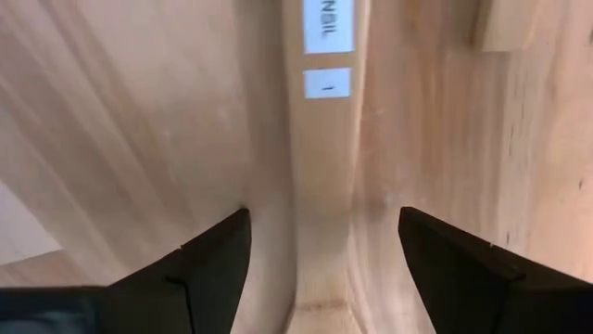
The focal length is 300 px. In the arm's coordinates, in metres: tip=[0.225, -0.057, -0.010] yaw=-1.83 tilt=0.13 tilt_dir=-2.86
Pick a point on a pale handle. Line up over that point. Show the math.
Pale handle: pixel (320, 167)
Going straight down, the gripper lands at: (331, 217)
Error right in the picture ~ -0.005 m
Error up in the picture ~ 0.022 m
Picture right, in the arm's axes = (cos(yaw), sin(yaw)) = (cos(-1.83), sin(-1.83)) = (-0.256, -0.967)
Picture up, in the arm's axes = (-sin(yaw), cos(yaw)) = (0.967, -0.256)
Move = error right * picture right + error up * picture up = -0.005 * (-0.256, -0.967) + 0.022 * (0.967, -0.256) = (0.023, -0.001) m
Goal = tip + move = (0.225, -0.057) + (0.023, -0.001) = (0.248, -0.058) m
Distance to move = sqrt(0.023**2 + (-0.001)**2) = 0.023 m
Already lined up (within 0.02 m)? 0.023 >= 0.02, so no
